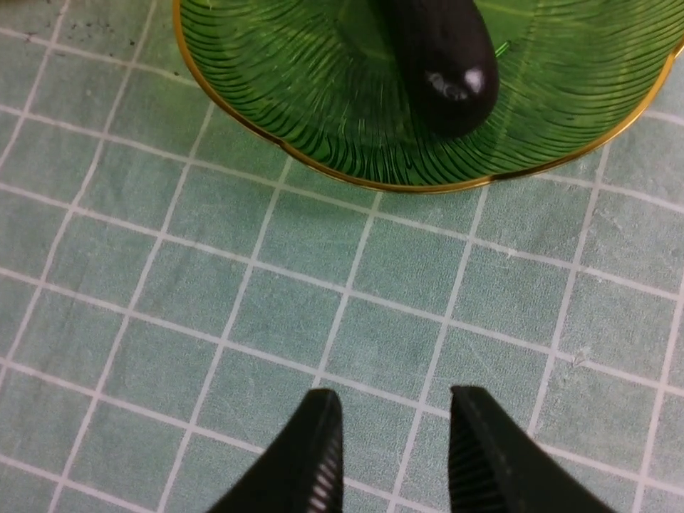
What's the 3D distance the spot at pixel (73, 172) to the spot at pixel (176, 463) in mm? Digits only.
152
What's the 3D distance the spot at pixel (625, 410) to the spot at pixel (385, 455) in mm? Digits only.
102
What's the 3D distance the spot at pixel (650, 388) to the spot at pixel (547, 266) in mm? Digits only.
66
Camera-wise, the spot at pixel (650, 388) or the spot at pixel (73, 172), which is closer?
spot at pixel (650, 388)
